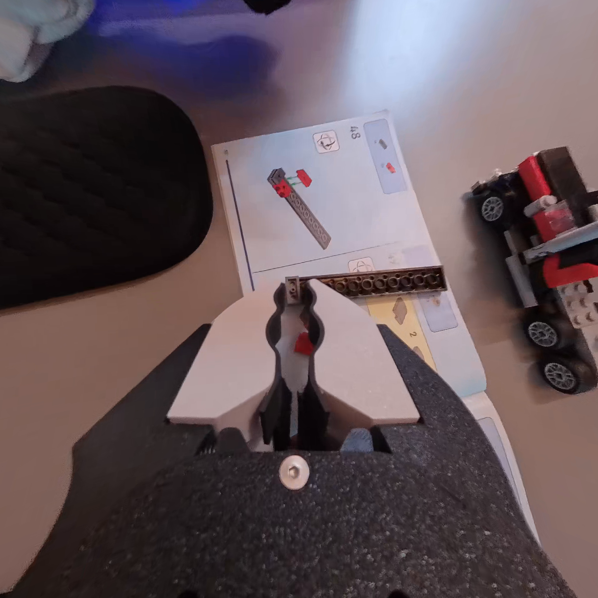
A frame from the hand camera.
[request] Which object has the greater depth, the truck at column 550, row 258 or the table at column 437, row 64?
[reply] Between the table at column 437, row 64 and the truck at column 550, row 258, the one that lies farther from the camera is the table.
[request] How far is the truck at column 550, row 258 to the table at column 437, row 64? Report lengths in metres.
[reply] The vector from the truck at column 550, row 258 to the table at column 437, row 64 has a length of 0.171 m.
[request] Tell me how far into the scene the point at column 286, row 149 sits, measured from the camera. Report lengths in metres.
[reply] From the viewpoint of this photo, the point at column 286, row 149 is 0.174 m away.
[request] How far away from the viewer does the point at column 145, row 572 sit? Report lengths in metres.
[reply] The depth of the point at column 145, row 572 is 0.038 m.
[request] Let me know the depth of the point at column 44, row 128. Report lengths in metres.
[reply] In camera coordinates, the point at column 44, row 128 has a depth of 0.149 m.
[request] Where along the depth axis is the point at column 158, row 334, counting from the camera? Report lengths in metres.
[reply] The z-distance from the camera to the point at column 158, row 334 is 0.148 m.
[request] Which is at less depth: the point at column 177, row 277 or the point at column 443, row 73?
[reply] Between the point at column 177, row 277 and the point at column 443, row 73, the one closer to the camera is the point at column 177, row 277.
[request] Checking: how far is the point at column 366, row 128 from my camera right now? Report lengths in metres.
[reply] The camera sees the point at column 366, row 128 at a depth of 0.179 m.
